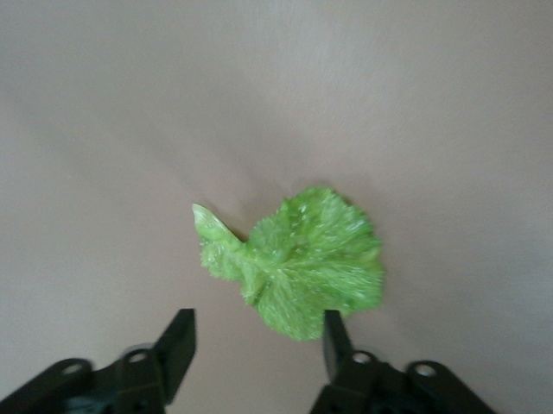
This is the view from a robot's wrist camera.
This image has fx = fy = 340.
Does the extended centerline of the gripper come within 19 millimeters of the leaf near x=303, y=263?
Nope

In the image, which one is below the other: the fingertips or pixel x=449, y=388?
Pixel x=449, y=388

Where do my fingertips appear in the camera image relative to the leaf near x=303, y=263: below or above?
Below

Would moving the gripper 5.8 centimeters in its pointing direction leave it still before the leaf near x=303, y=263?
Yep

